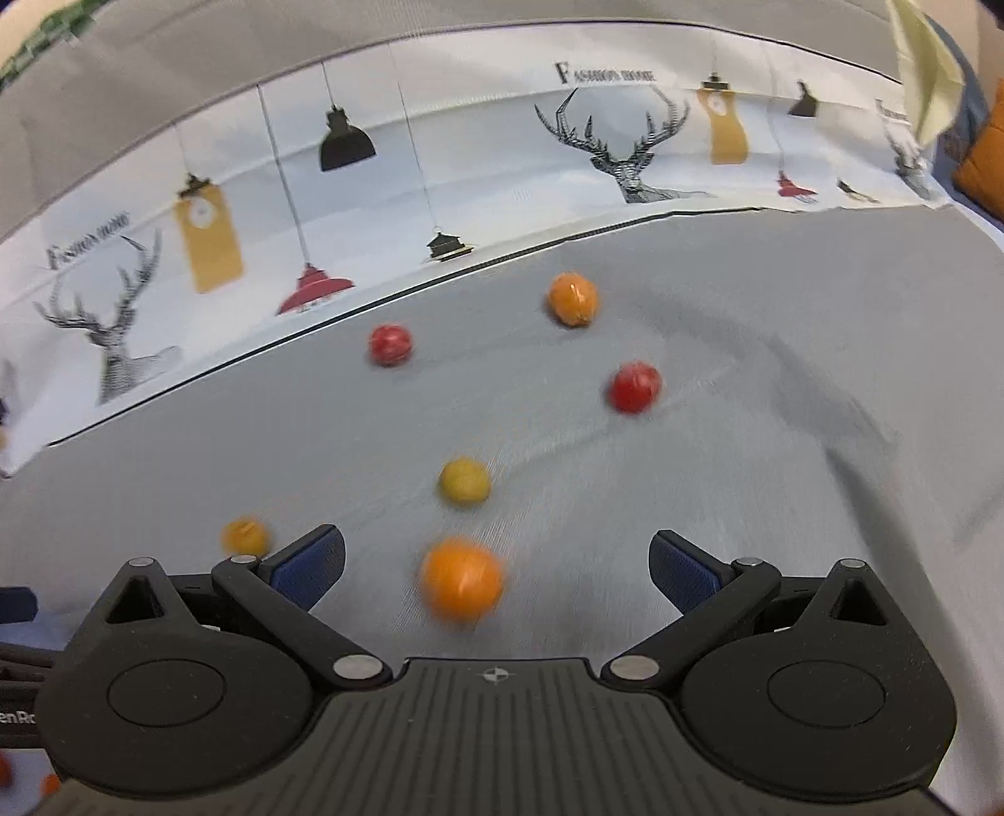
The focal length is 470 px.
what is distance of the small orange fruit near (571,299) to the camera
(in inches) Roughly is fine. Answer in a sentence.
Along the camera's viewing axis, the small orange fruit near (571,299) is 13 inches out.

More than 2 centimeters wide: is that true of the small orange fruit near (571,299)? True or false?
true

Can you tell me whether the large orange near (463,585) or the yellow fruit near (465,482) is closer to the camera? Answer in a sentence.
Between the large orange near (463,585) and the yellow fruit near (465,482), the one more in the foreground is the large orange.

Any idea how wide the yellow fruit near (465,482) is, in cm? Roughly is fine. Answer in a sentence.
For the yellow fruit near (465,482), the width is 3 centimeters.

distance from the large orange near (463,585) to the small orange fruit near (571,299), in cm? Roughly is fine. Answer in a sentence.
From the large orange near (463,585) to the small orange fruit near (571,299) it is 22 centimeters.

